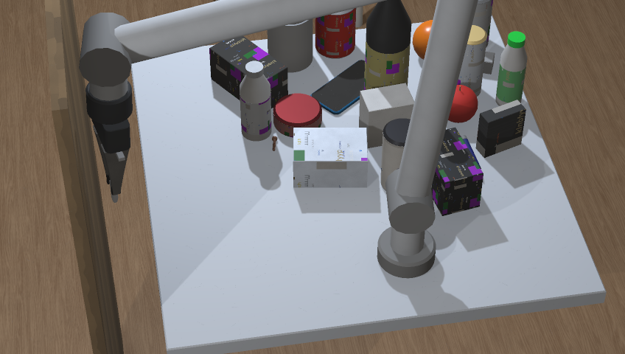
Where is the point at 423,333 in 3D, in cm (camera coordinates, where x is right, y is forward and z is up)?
(25.2, 326.6, -35.6)

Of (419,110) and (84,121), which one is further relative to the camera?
(84,121)

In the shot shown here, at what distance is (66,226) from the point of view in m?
3.497

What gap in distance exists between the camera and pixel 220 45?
2557 millimetres

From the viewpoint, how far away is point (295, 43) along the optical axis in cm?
257.1

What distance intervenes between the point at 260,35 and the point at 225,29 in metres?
2.096

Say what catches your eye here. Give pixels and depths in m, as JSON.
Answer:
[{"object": "can", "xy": [336, 34], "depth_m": 2.600}]

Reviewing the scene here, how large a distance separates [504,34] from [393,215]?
194.4cm

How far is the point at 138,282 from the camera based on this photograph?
3371 mm

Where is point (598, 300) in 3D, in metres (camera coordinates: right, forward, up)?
(0.450, 2.266, -0.195)

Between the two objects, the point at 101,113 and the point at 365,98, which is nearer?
the point at 101,113

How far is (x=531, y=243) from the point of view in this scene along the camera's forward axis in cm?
232.3

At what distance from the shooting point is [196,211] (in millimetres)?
2373

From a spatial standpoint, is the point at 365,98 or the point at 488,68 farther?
the point at 488,68

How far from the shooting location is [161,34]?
1934mm

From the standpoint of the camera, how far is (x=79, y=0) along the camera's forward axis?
4.121 meters

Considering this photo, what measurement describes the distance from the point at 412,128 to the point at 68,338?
1429 millimetres

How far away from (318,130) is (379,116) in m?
0.107
